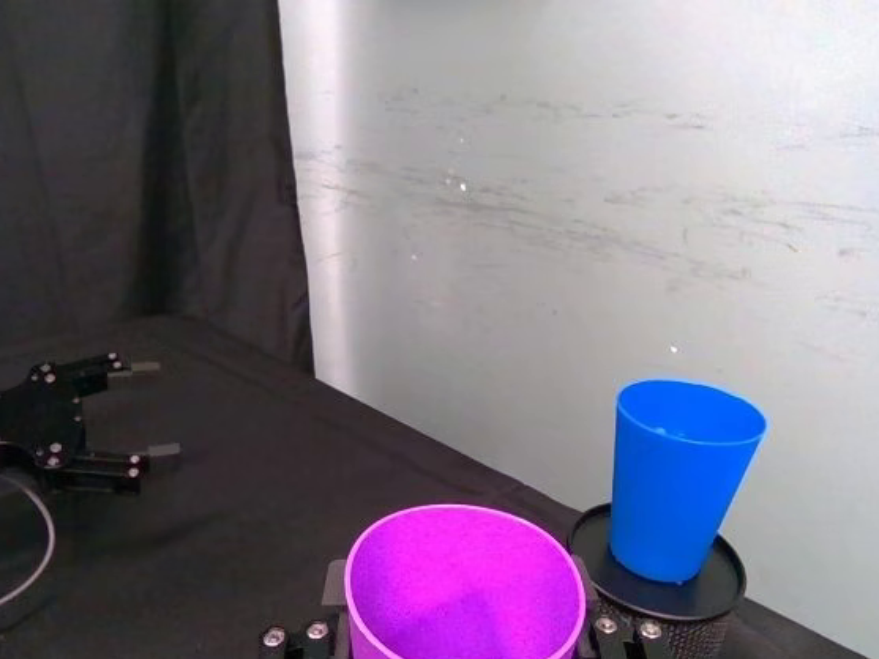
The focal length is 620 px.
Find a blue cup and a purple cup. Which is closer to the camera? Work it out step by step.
Blue cup: pixel (671, 481), depth ≈ 26.3 cm
Purple cup: pixel (464, 595), depth ≈ 16.3 cm
Compare the depths: 16.3 < 26.3
Closer: purple cup
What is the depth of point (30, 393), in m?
0.378
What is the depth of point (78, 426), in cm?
36.9
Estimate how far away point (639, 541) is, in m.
0.288
